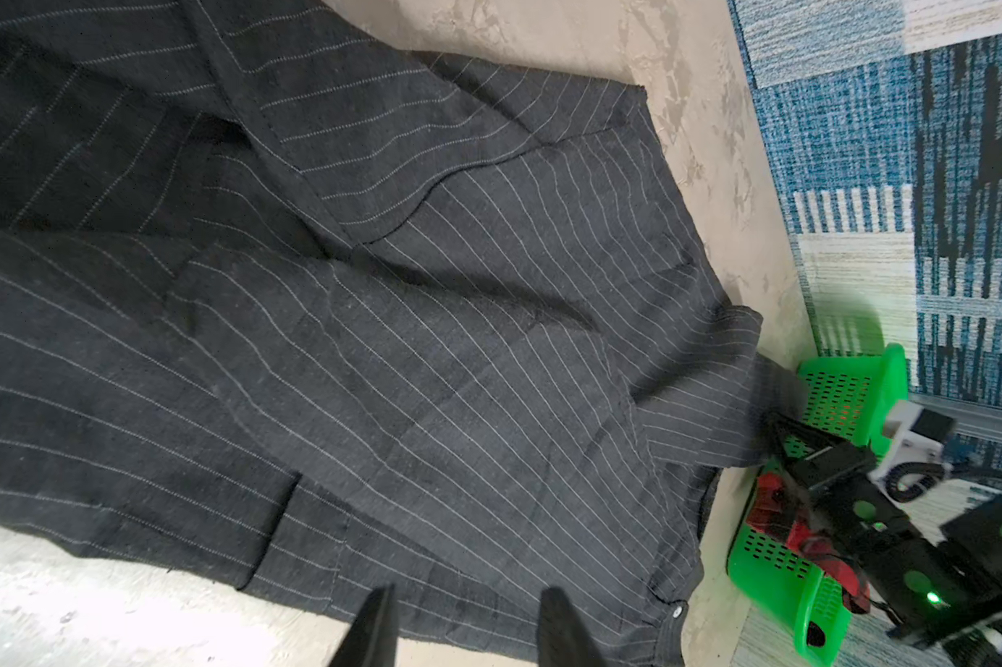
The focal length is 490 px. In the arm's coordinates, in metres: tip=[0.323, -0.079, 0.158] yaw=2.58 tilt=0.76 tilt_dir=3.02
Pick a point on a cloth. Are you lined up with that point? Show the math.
Cloth: at (271, 302)
Where the gripper would land if it went straight down: (258, 443)
Gap right in the image ~ 0.005 m
Gap up in the image ~ 0.049 m
Image right, in the arm's axes = (cos(yaw), sin(yaw)) = (cos(2.58), sin(2.58)) = (-0.846, 0.533)
Image up, in the arm's axes = (-sin(yaw), cos(yaw)) = (-0.533, -0.846)
Move = gap right * image right + gap up * image up = 0.005 * (-0.846, 0.533) + 0.049 * (-0.533, -0.846) = (-0.030, -0.039) m
Target = tip + move = (0.323, -0.079) + (-0.030, -0.039) = (0.293, -0.118) m
Distance to move = sqrt((-0.030)**2 + (-0.039)**2) = 0.049 m
Lined up (within 0.02 m)? 0.049 >= 0.02, so no
